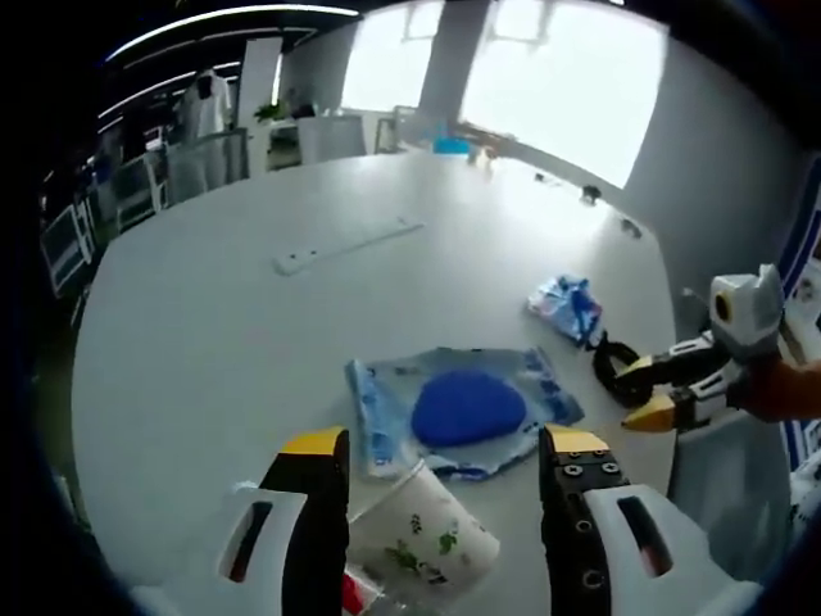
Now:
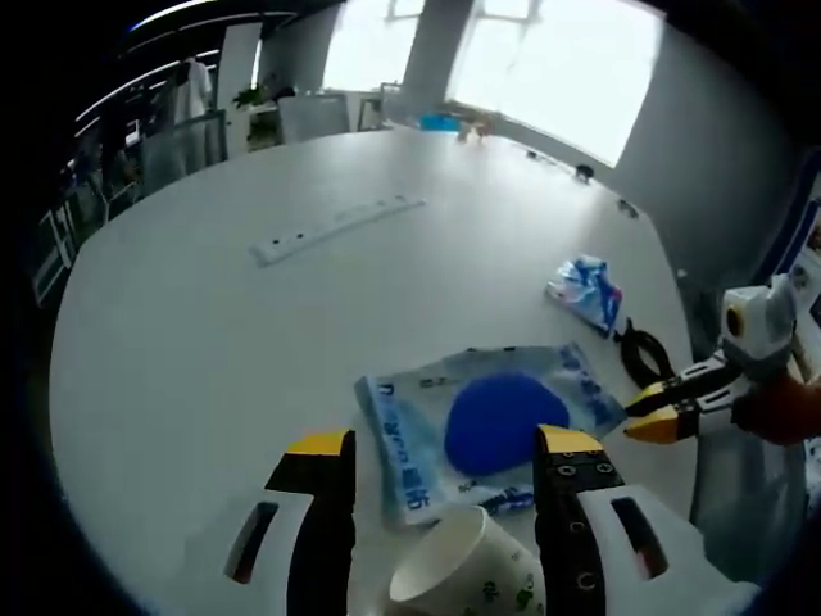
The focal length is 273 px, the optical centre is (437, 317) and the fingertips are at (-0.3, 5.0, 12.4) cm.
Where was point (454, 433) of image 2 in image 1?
[421, 412]
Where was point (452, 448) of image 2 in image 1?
[418, 424]
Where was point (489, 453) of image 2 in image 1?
[450, 432]
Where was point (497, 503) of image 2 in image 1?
[449, 472]
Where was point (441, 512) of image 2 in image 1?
[401, 471]
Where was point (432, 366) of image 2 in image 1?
[409, 359]
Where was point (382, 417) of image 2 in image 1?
[362, 390]
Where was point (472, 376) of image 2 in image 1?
[440, 370]
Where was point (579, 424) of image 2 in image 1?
[535, 417]
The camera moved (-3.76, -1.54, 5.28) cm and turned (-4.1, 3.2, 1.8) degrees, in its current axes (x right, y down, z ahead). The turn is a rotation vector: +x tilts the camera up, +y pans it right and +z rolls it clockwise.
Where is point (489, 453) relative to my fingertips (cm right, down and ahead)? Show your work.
Same point in image 1: (450, 432)
Lens distortion: too large to triangulate
Estimated depth ≈ 17.2 cm
Right of the camera ≈ 3.6 cm
Down from the camera ≈ 9.5 cm
Offset = (right, down, depth) − fingertips = (3.6, 9.5, 17.2) − (-0.3, 5.0, 12.4) = (3.9, 4.5, 4.8) cm
Would the fingertips close on that exact spot? no
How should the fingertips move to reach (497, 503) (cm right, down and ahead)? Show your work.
Same point in image 1: (449, 472)
Lens distortion: too large to triangulate
Estimated depth ≈ 15.0 cm
Right of the camera ≈ 4.0 cm
Down from the camera ≈ 12.6 cm
Offset = (right, down, depth) − fingertips = (4.0, 12.6, 15.0) − (-0.3, 5.0, 12.4) = (4.3, 7.6, 2.6) cm
Would the fingertips close on that exact spot? no
